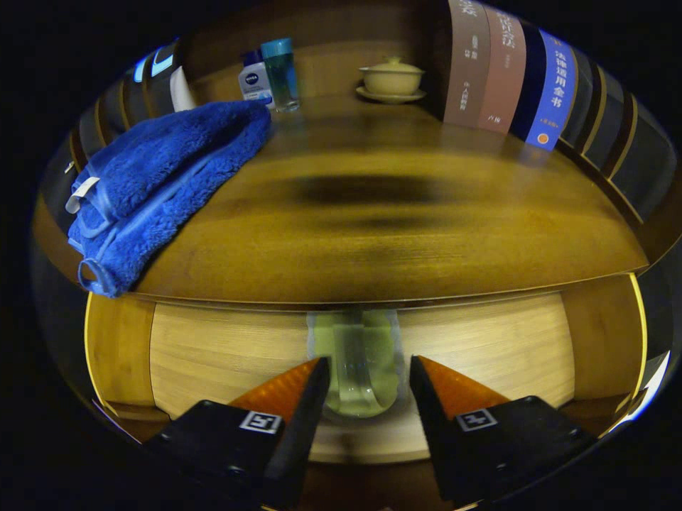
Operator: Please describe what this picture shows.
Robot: A two-jawed gripper faces a wooden desk with an open drawer below it, and on the desktop are a blue towel, bottles, a lidded cup on a saucer and some upright books.
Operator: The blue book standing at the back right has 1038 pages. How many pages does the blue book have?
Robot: The blue book has 1038 pages.
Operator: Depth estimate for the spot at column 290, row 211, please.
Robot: Approximately 11.6 cm.
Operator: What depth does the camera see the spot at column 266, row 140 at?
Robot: Approximately 17.1 cm.
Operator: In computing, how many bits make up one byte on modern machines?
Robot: Eight bits
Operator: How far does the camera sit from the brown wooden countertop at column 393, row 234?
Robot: Approximately 10.0 cm.
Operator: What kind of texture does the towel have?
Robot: Fluffy and plush
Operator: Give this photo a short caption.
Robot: Gripper at an open wooden drawer
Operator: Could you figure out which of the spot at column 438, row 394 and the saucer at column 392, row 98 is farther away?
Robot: The saucer at column 392, row 98.
